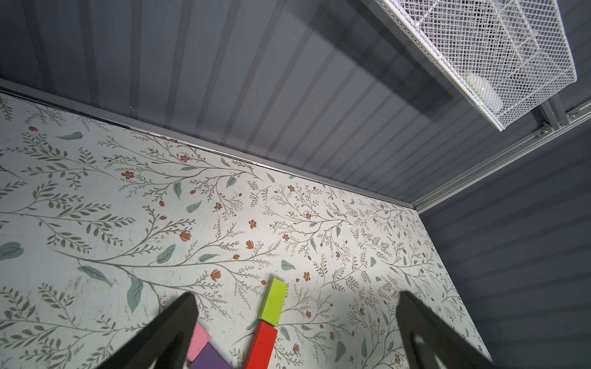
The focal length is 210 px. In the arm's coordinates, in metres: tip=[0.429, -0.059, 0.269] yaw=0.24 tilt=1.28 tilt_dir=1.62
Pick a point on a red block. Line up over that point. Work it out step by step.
Red block: at (265, 333)
Spot straight below the gripper: (187, 356)
Gap right in the picture: about 0.095 m
Gap up in the picture: about 0.027 m
Picture right, in the arm's axes = (cos(yaw), sin(yaw)) = (cos(0.24), sin(0.24)) = (0.971, 0.238)
Picture up, in the arm's axes = (-sin(yaw), cos(yaw)) = (-0.238, 0.971)
Move = gap right * picture right + gap up * picture up = 0.095 * (0.971, 0.238) + 0.027 * (-0.238, 0.971) = (0.086, 0.049) m
Target = tip + move = (0.429, -0.059) + (0.086, 0.049) = (0.515, -0.010) m
Length of the move = sqrt(0.086^2 + 0.049^2) = 0.099 m
Lined up already (within 0.02 m)? 0.099 >= 0.02, so no
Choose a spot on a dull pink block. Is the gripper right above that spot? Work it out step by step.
Dull pink block: at (200, 340)
Spot straight below the gripper: (187, 356)
Gap right in the picture: about 0.008 m
Gap up in the picture: about 0.015 m
Picture right, in the arm's axes = (cos(yaw), sin(yaw)) = (cos(0.24), sin(0.24)) = (0.971, 0.238)
Picture up, in the arm's axes = (-sin(yaw), cos(yaw)) = (-0.238, 0.971)
Move = gap right * picture right + gap up * picture up = 0.008 * (0.971, 0.238) + 0.015 * (-0.238, 0.971) = (0.004, 0.016) m
Target = tip + move = (0.429, -0.059) + (0.004, 0.016) = (0.433, -0.043) m
Length of the move = sqrt(0.004^2 + 0.016^2) = 0.016 m
Lined up (within 0.02 m)? 0.016 < 0.02, so yes
